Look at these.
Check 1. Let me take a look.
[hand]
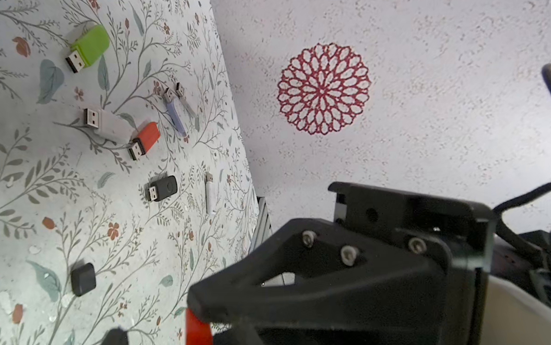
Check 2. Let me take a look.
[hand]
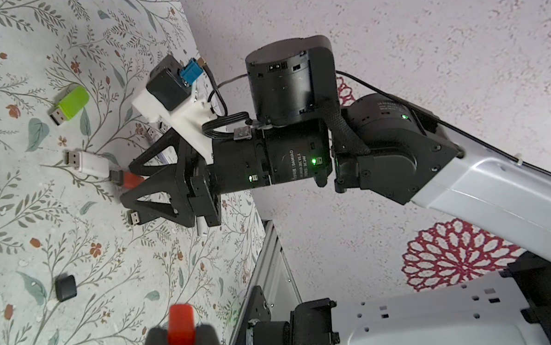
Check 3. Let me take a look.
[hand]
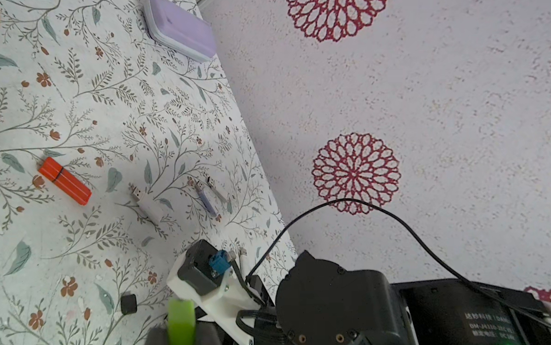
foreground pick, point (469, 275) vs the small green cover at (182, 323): the small green cover at (182, 323)
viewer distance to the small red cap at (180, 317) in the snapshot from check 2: 87 millimeters
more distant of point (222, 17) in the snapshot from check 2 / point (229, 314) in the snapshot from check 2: point (222, 17) in the snapshot from check 2
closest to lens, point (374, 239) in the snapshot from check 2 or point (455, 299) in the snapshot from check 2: point (455, 299) in the snapshot from check 2
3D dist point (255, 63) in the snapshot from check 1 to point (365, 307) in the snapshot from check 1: 619 millimeters
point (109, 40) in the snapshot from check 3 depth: 372 millimeters
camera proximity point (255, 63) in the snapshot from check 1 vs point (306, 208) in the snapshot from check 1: point (255, 63) in the snapshot from check 1
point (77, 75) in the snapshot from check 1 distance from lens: 207 millimeters
